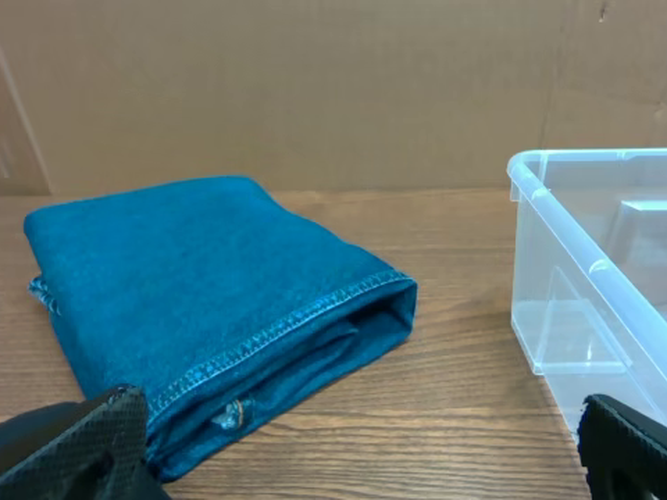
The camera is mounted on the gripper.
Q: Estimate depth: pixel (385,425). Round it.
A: 29 cm
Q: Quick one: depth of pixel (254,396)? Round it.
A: 28 cm
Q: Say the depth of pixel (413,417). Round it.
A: 29 cm
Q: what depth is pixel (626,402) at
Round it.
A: 20 cm
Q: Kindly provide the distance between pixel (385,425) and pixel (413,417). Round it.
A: 2 cm
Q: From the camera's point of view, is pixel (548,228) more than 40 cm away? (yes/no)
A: no
